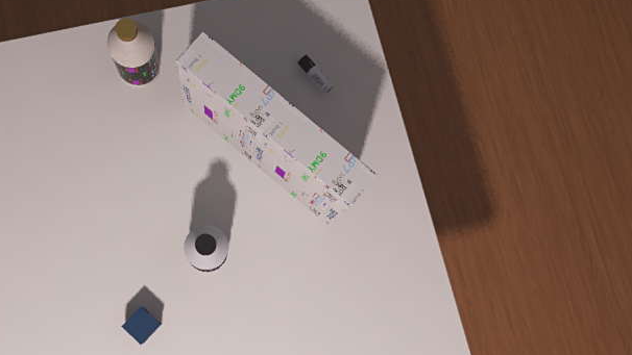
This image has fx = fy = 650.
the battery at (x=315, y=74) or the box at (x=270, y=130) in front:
The box
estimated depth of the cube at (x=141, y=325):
94.5 cm
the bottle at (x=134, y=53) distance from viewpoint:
93.9 cm
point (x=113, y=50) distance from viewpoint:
94.2 cm
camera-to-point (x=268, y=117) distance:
87.0 cm
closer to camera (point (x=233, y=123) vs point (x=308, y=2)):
Point (x=233, y=123)
